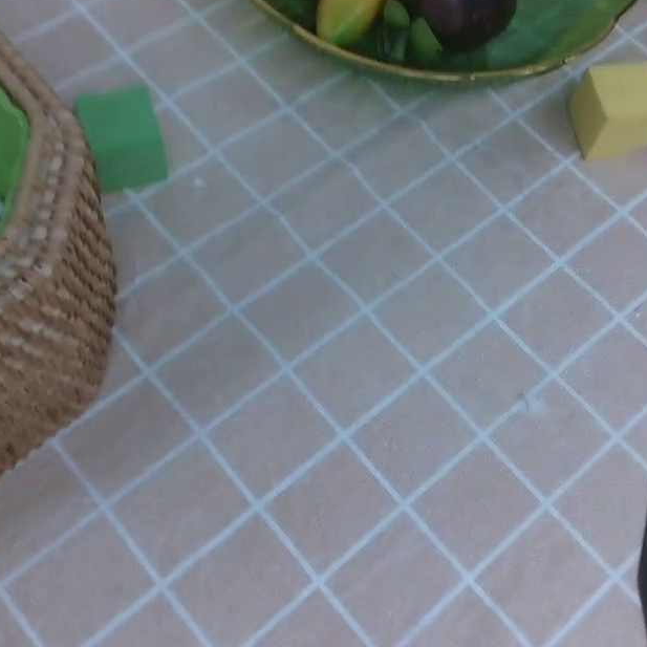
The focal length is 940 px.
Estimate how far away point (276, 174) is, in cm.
49.1
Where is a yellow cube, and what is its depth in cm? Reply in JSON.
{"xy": [618, 105], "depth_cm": 48.8}
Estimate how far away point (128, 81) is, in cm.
51.4
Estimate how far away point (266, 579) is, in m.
0.385
